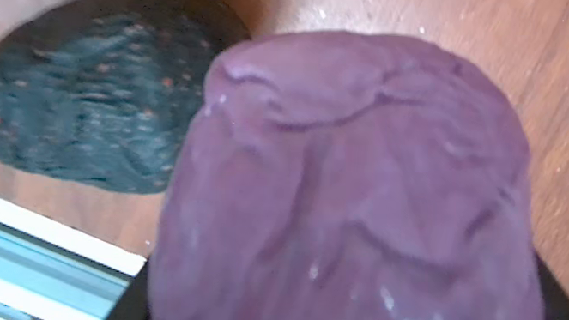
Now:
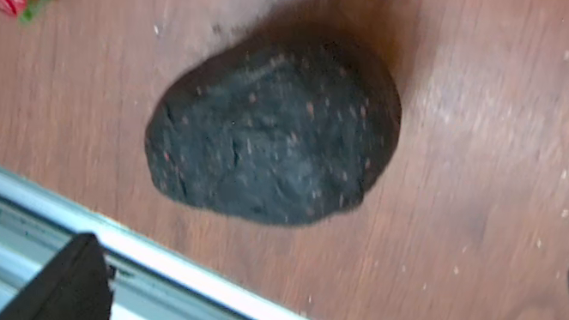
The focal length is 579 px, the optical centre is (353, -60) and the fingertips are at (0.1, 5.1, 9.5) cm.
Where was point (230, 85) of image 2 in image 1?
[76, 51]
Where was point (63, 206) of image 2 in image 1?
out of view
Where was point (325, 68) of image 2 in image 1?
[187, 40]
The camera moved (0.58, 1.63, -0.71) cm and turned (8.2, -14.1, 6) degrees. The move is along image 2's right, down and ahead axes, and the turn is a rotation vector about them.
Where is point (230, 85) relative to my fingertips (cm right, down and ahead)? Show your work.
In image 1: (76, 51)
Lens distortion: small
With the camera's turn undone = (76, 51) rotated by (-8.2, 14.1, -6) degrees = (245, 148)
Parallax in y = 148 - 85 = 63 px
Pixels from centre = 148 - (-60) = 208 px
Depth = (focal length · move down - pixels from centre · move ahead) / parallax = (579 · 1.63 - 208 · (-0.71)) / 63 = (943.77 - (-147.68)) / 63 = 1091.45 / 63 = 17.3 cm
Right of the camera ≈ -3.7 cm
Down from the camera ≈ 4.1 cm
From the fingertips = (right, down, depth) - fingertips = (-3.7, 4.1, 17.3) - (0.1, 5.1, 9.5) = (-3.8, -1.0, 7.8) cm
Between the fingers? no
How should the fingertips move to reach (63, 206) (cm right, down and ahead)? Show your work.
In image 1: out of view, so can't triangulate
Estimated depth ≈ 26.0 cm
Right of the camera ≈ -13.1 cm
Down from the camera ≈ 11.2 cm
From the fingertips = (right, down, depth) - fingertips = (-13.1, 11.2, 26.0) - (0.1, 5.1, 9.5) = (-13.2, 6.1, 16.5) cm
Between the fingers? no
